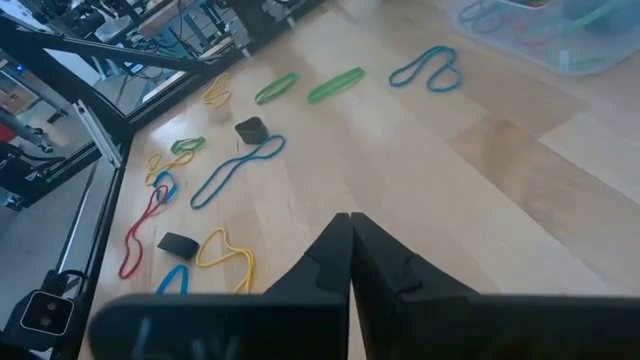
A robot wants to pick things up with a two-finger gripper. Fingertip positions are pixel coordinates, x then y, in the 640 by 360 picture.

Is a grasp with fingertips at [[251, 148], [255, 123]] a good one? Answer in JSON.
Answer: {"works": true}

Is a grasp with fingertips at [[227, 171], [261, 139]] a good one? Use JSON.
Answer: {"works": false, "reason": "finger_hits_object"}

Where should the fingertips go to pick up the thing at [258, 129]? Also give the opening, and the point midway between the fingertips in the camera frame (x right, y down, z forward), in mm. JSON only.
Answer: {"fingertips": [[239, 154], [271, 114]], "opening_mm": 74, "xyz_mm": [-82, -57, 432]}

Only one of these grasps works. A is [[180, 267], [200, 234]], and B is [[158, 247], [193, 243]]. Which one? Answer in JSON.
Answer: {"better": "A", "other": "finger_hits_object"}

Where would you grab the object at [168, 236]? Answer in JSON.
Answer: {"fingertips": [[168, 264], [190, 230]]}

